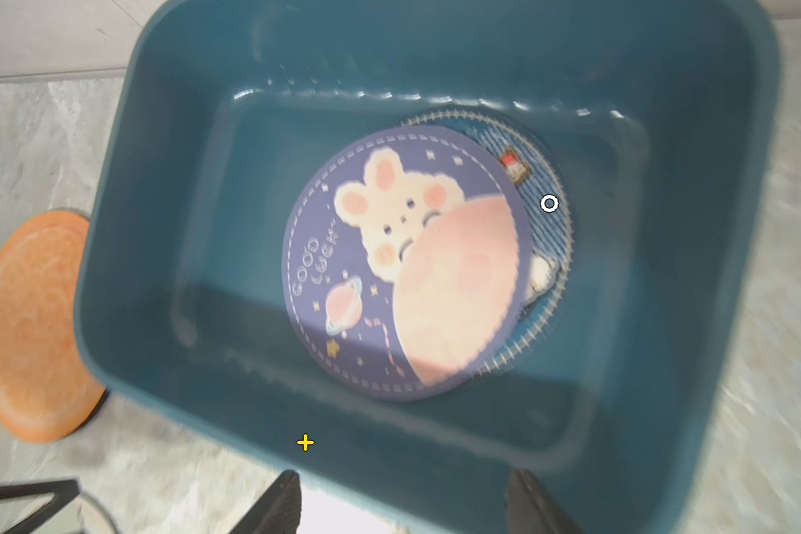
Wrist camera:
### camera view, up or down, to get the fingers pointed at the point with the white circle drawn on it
Up

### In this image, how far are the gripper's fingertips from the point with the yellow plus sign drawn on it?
Approximately 11.7cm

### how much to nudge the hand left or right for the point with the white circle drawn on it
Right: 9.2cm

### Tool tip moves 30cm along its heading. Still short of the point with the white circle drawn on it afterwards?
No

